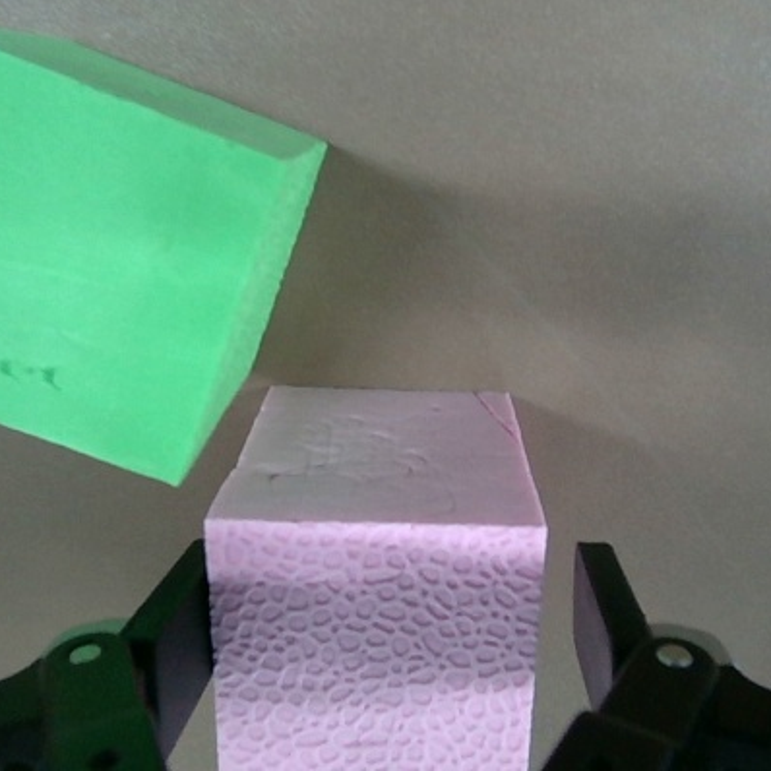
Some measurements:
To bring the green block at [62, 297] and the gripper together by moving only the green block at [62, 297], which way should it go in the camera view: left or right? Right.
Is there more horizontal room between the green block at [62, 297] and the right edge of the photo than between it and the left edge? Yes.
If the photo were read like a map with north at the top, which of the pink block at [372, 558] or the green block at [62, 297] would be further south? The pink block.
